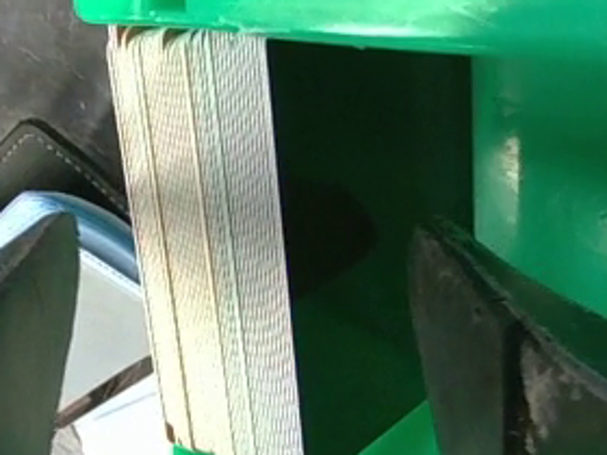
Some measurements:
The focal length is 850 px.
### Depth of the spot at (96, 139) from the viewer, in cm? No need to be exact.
24cm.

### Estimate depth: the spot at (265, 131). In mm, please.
126mm.

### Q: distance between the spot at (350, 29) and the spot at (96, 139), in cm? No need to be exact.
16cm.

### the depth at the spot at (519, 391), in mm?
92mm.

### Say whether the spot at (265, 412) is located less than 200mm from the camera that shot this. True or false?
True.

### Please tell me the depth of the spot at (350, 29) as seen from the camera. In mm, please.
97mm.

